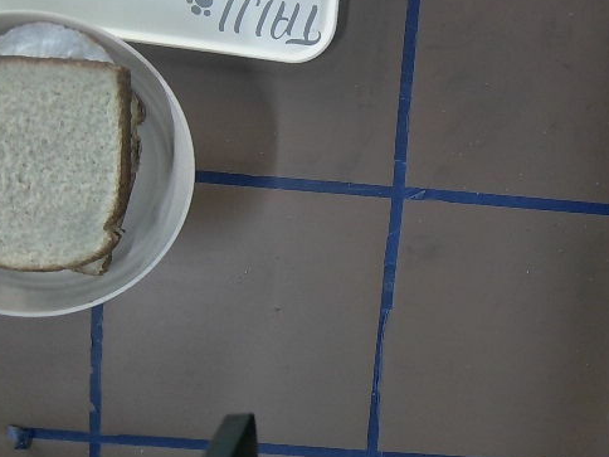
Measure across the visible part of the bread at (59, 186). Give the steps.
Physical size: about 13.0 cm
Opposite edges: (59, 59), (59, 268)
Apparent size = 268 - 59 = 209 px
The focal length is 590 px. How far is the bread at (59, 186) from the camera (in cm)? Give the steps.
Distance from the camera = focal length * physical size / apparent size = 590 * 13.0 / 209 = 36.7 cm
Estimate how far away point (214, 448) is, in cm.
12.7
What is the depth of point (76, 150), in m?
0.36
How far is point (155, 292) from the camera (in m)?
0.50
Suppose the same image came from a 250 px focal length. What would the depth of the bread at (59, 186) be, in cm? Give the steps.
Distance from the camera = focal length * physical size / apparent size = 250 * 13.0 / 209 = 15.6 cm
